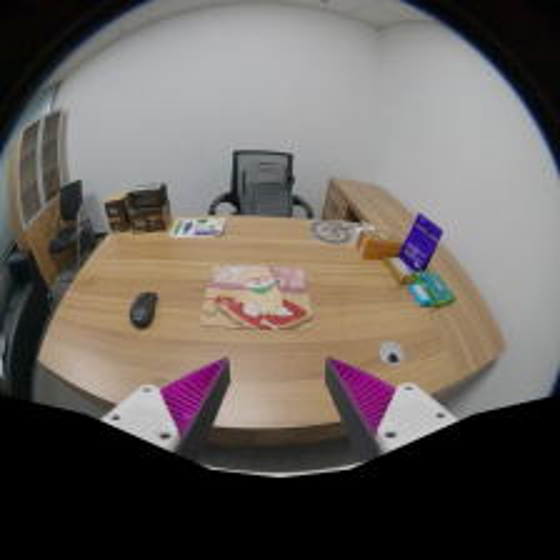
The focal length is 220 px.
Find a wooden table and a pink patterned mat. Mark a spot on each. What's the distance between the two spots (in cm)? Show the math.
Wooden table: at (176, 351), depth ~ 39.5 cm
Pink patterned mat: at (258, 303), depth ~ 51.6 cm
Offset in the image plane ~ 18.5 cm
Depth offset = 51.6 - 39.5 = 12.1 cm
Total distance = sqrt(offset in the image plane**2 + depth offset**2) = sqrt(18.5**2 + 12.1**2) = 22.1 cm
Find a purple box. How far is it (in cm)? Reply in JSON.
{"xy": [421, 238], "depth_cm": 64.7}
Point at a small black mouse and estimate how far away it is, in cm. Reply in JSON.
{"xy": [143, 308], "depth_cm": 42.3}
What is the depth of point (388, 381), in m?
0.393
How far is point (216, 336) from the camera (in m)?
0.439
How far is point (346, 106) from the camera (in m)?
1.321
